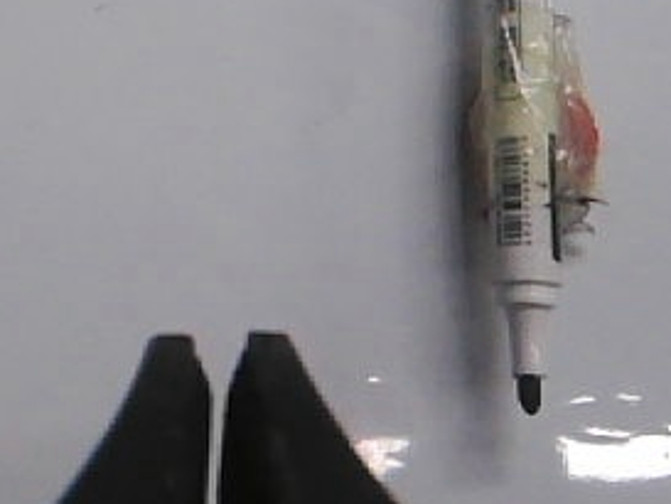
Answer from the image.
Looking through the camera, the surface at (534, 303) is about 10.4 in away.
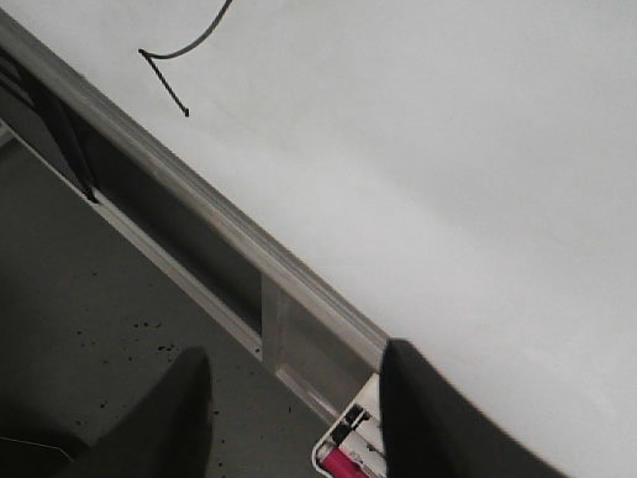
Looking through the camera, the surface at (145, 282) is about 46.2 in away.
